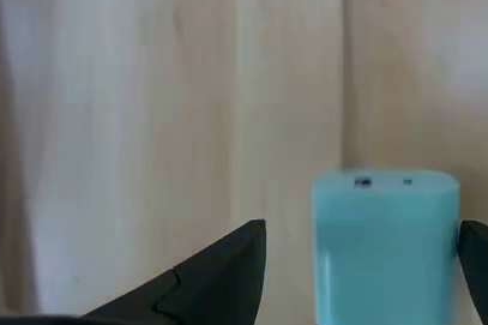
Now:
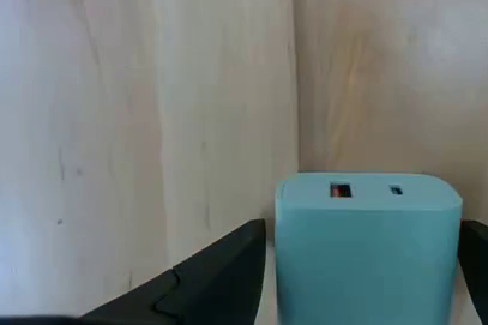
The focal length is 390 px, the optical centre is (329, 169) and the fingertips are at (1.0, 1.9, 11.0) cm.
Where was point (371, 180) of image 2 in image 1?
[392, 175]
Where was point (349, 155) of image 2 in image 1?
[383, 157]
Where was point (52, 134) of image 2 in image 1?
[148, 142]
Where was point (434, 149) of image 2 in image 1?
[453, 155]
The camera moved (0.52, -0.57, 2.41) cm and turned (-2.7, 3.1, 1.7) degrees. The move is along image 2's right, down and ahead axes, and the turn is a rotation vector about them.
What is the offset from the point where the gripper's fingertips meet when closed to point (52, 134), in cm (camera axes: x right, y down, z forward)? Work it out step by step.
Match in image 1: (148, 142)
Lens distortion: small
Corrected for the turn = (148, 142) rotated by (2.7, -3.1, -1.7) degrees = (120, 128)
Parallax in x = 120 - 52 = 68 px
Pixels from centre = 120 - 329 = -209 px
Depth = (focal length · move right - pixels from centre · move ahead) / parallax = (390 · 0.52 - (-209) · 2.41) / 68 = (202.8 - (-503.69)) / 68 = 706.49 / 68 = 10.4 cm
Right of the camera = (x - centre x) · depth / focal length = (52 - 329) · 10.4 / 390 = -7.4 cm
Down from the camera = (y - centre y) · depth / focal length = (134 - 169) · 10.4 / 390 = -0.9 cm
Offset = (right, down, depth) - fingertips = (-7.4, -0.9, 10.4) - (1.0, 1.9, 11.0) = (-8.4, -2.8, -0.6) cm
Is that point where the fingertips would close? no
